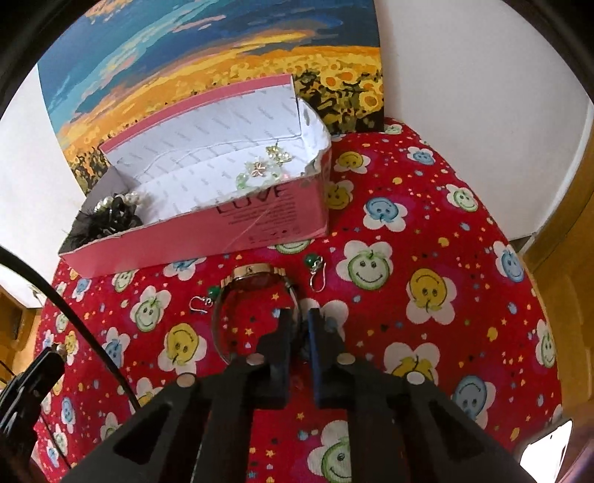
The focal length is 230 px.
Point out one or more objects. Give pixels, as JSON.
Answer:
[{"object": "pale green flower chain", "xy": [260, 168]}, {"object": "black cable", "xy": [85, 333]}]

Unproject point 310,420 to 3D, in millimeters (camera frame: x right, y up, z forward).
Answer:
(6, -82, 94)

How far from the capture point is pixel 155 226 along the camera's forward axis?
0.12 metres

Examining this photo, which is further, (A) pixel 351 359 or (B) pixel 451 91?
(B) pixel 451 91

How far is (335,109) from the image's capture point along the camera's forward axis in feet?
0.75

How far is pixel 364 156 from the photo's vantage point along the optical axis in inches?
8.24

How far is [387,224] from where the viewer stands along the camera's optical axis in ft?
0.51

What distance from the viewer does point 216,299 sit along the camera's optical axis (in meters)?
0.14

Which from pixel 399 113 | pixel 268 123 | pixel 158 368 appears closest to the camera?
pixel 158 368

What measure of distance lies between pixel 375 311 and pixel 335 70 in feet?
0.83

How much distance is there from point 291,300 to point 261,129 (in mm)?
206

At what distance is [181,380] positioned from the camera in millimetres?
63

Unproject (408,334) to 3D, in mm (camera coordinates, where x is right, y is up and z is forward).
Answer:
(61, -42, 111)

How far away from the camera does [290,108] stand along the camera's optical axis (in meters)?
0.21

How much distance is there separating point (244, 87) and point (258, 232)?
0.551ft

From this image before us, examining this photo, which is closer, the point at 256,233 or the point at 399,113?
the point at 256,233

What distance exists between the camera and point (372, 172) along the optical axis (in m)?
0.19

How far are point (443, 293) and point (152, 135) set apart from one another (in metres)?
0.33
